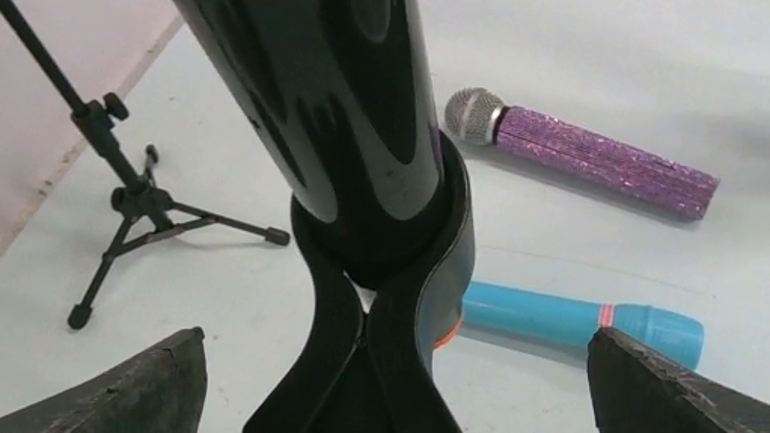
Of the turquoise microphone @ (550, 320) and the purple microphone @ (532, 136), the fingertips are closer to the turquoise microphone.
